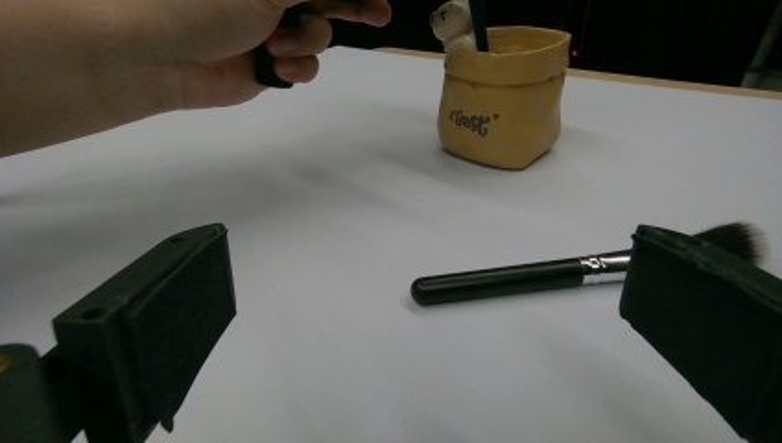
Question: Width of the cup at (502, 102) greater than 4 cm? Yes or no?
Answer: yes

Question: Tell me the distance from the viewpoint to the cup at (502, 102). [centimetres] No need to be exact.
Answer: around 25 cm

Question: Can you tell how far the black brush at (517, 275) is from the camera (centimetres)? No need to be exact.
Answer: around 17 cm

